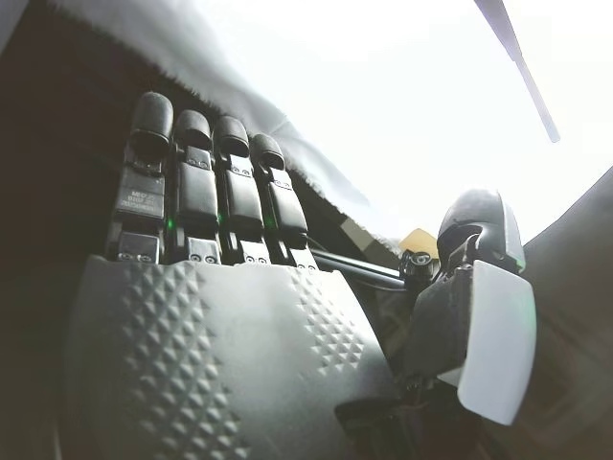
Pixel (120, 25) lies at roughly 374 mm from the camera.
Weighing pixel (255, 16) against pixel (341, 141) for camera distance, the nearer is pixel (255, 16).
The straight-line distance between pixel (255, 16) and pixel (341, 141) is 201 mm.
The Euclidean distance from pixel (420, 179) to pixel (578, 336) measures 1513 mm.
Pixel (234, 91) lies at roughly 439 mm from the camera.
